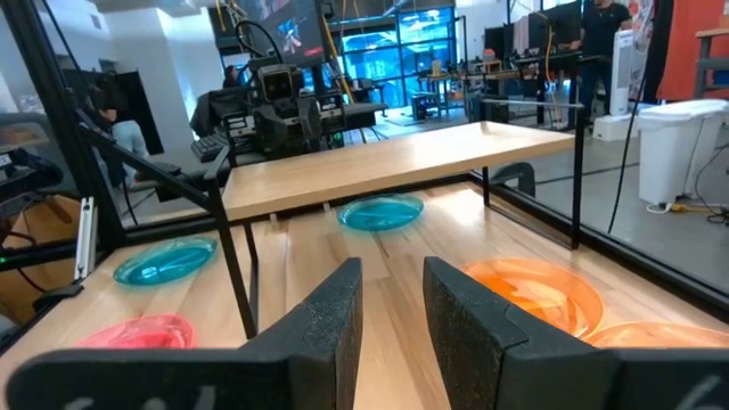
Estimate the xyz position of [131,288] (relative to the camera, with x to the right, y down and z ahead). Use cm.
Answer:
(-33.9, 12.0, 54.1)

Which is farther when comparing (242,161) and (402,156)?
(242,161)

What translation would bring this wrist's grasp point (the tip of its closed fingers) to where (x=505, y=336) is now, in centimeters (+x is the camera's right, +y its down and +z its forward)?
(1.4, 0.3, -4.7)

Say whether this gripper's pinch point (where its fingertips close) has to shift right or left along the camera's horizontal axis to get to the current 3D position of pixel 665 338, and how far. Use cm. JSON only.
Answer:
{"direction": "right", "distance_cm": 24.7}

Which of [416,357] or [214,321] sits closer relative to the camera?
[416,357]

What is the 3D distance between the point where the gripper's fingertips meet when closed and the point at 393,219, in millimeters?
525

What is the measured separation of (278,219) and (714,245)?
2.232 meters

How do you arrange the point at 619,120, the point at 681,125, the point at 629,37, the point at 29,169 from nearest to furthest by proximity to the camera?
the point at 29,169
the point at 681,125
the point at 629,37
the point at 619,120

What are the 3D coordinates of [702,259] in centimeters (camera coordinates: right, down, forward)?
(162.2, 24.7, 174.7)

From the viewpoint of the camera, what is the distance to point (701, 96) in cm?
294.6

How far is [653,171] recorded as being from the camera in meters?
2.430

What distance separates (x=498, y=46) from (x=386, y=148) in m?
4.330

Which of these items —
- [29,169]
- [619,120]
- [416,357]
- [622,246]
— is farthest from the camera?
[619,120]

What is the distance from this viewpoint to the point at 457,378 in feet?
0.265

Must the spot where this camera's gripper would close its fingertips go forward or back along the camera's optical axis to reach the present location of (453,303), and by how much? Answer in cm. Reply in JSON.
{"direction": "back", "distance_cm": 2.8}

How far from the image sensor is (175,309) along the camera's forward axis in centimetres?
47.2

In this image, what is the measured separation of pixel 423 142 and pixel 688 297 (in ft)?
1.058

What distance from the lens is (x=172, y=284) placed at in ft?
1.768

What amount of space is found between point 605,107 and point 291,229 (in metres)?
4.273

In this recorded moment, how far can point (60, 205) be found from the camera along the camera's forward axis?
3.574 ft

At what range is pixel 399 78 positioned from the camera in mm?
4323

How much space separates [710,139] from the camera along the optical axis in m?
2.303

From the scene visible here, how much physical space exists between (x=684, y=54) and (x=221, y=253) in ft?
13.294

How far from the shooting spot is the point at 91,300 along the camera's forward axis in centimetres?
52.4

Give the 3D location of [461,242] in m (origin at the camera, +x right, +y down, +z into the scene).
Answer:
(0.142, 0.050, 0.528)

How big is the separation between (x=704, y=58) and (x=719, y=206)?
1.448 meters

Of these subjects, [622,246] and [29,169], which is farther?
[29,169]
